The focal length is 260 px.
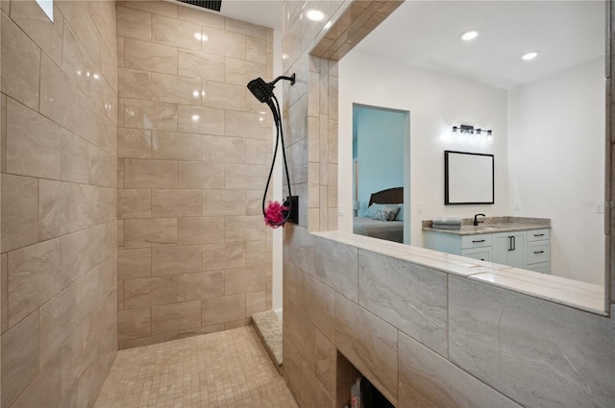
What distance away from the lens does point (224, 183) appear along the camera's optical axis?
263cm

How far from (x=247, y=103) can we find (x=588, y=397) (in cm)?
285

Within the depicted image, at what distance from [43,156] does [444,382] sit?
173cm

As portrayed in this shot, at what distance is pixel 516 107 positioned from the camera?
13.0ft

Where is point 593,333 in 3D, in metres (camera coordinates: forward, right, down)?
(0.44, 0.48, 0.22)

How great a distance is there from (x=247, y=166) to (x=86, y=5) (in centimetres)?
157

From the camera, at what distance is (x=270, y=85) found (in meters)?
1.70

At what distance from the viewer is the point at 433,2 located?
235cm

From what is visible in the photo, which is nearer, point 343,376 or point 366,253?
point 366,253

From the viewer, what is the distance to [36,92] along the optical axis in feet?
3.58

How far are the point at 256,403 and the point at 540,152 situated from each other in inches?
181

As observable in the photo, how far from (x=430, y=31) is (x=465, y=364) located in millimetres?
3172

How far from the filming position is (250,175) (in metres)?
2.72

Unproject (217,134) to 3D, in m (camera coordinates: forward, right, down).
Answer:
(2.59, -0.89, -0.69)

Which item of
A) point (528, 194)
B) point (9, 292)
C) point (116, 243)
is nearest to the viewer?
point (9, 292)

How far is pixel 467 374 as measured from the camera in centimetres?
64

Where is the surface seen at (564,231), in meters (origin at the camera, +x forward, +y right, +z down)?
(3.43, 3.38, 0.37)

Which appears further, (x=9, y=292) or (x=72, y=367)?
(x=72, y=367)

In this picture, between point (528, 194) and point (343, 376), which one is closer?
point (343, 376)

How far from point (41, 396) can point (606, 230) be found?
1.92m

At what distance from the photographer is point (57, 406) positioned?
1230 millimetres

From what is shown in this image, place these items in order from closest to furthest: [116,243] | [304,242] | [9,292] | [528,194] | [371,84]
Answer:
[9,292], [304,242], [116,243], [371,84], [528,194]

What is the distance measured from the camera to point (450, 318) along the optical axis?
685mm
